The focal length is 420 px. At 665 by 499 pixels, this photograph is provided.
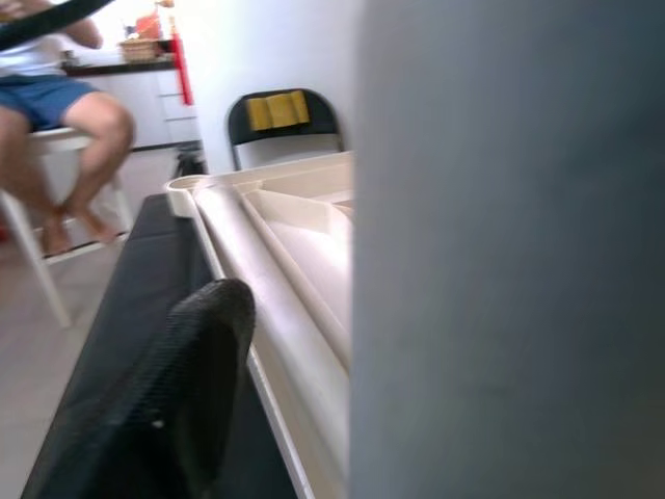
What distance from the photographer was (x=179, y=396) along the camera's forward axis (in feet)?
0.212

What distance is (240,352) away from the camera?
86mm

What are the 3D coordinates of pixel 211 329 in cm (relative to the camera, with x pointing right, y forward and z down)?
(-2.3, 7.6, 1.5)

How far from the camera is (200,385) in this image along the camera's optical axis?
0.069 metres

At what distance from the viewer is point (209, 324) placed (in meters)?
0.076

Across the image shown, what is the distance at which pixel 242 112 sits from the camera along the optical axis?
882 mm

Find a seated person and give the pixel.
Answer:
[62, 115]

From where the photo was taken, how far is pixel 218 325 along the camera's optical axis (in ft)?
0.257

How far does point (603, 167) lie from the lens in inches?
6.34

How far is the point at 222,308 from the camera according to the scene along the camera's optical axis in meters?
0.084

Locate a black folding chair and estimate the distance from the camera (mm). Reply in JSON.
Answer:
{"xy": [274, 120], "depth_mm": 883}
